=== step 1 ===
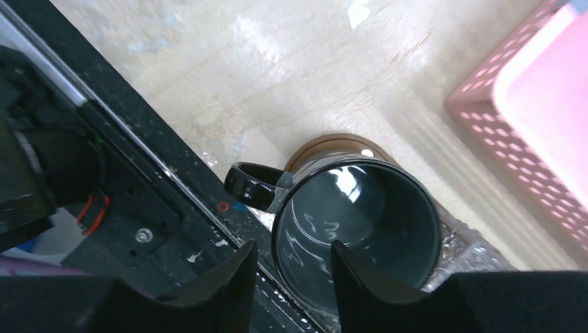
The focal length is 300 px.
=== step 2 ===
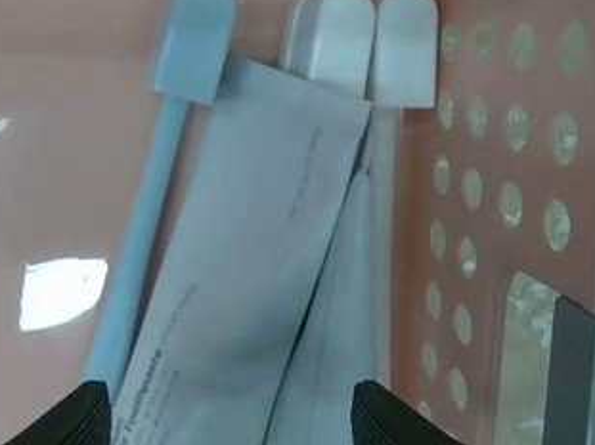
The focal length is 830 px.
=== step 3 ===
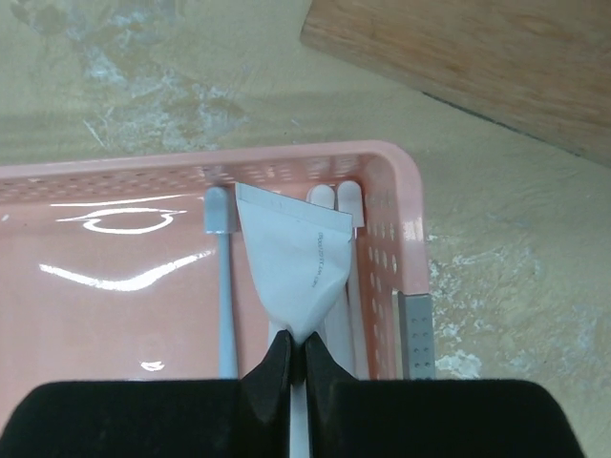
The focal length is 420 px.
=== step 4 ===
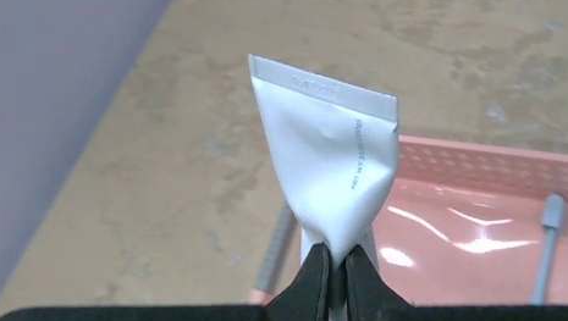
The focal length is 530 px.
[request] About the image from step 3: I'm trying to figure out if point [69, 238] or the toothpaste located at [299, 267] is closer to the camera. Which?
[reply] the toothpaste located at [299, 267]
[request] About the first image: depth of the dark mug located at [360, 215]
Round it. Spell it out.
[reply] nine inches
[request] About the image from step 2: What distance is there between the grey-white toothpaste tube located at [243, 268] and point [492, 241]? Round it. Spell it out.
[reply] two inches
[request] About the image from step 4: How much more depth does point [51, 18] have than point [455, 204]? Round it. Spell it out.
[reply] ten inches
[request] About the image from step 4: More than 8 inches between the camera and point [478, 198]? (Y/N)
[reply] Y
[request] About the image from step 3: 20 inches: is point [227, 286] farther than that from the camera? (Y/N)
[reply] N
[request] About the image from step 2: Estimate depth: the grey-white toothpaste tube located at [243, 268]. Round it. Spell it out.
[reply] seven inches
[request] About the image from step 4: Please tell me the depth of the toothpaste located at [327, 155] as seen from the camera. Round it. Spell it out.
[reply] five inches
